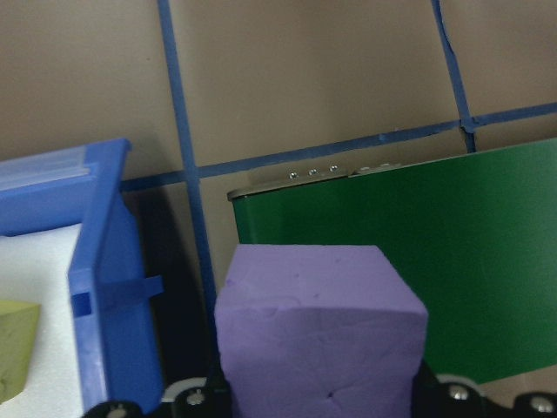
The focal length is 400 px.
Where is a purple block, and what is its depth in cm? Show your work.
Location: (322, 324)
Opposite edges: (218, 331), (425, 331)
Size in pixels = 425 - 218 = 207 px
True size ≈ 6.6 cm
Depth = focal length * true size / size in pixels = 400 * 6.6 / 207 = 12.8 cm
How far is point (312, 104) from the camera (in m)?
0.346
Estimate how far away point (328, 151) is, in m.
0.342
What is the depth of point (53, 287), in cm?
28.9
